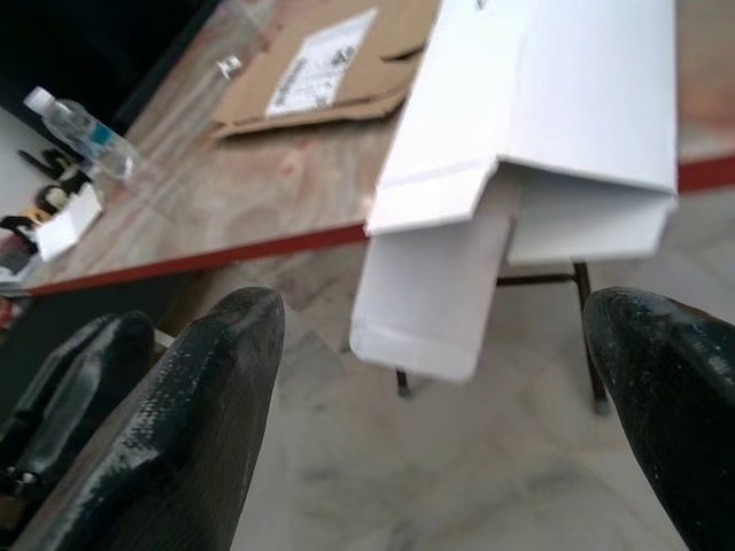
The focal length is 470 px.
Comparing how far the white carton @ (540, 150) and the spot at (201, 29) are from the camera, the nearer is the white carton @ (540, 150).
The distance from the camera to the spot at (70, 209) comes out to 0.640 m.
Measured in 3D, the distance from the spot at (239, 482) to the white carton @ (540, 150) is 0.133 m.
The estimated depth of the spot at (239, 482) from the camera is 0.072 m.
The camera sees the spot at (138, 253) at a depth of 0.418 m.
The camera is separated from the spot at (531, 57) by 0.174 m.
